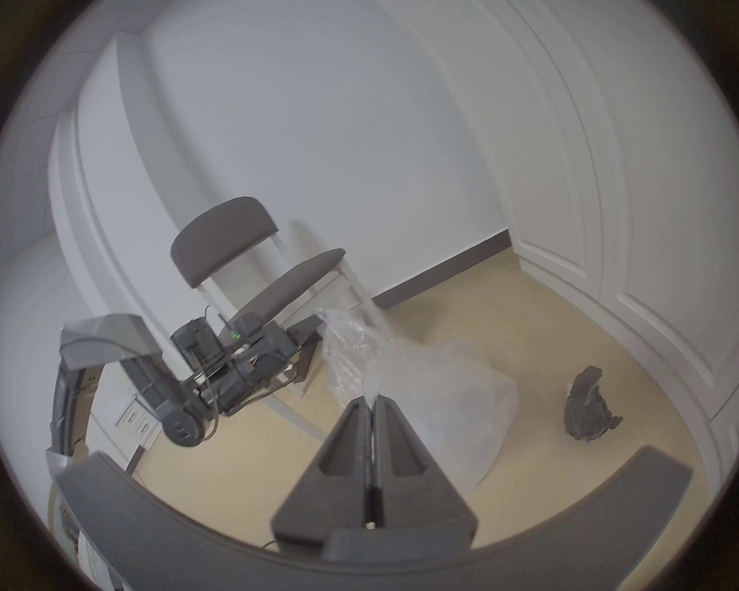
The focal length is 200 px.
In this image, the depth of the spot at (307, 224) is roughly 830 millimeters.
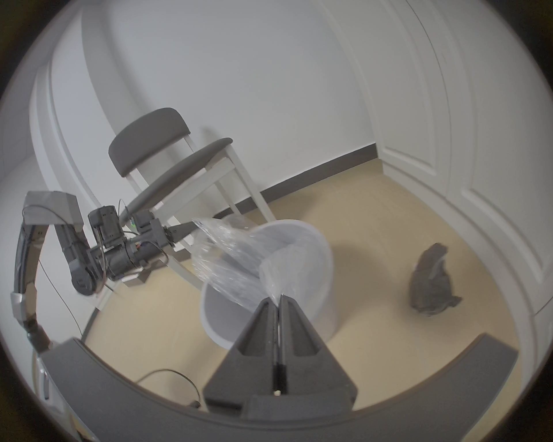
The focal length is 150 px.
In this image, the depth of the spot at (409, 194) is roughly 456 millimeters.
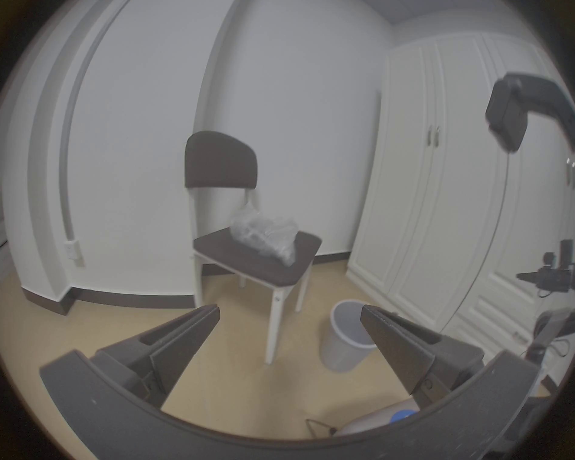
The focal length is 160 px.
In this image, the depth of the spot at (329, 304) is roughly 880 millimeters.
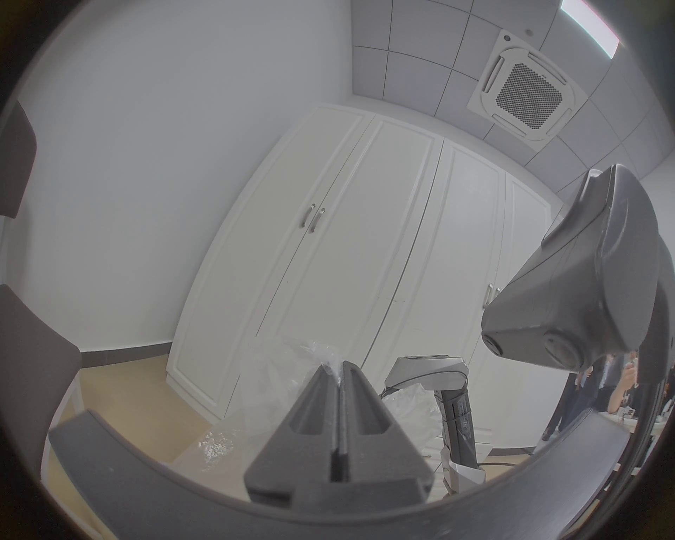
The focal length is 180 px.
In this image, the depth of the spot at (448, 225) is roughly 675 millimeters.
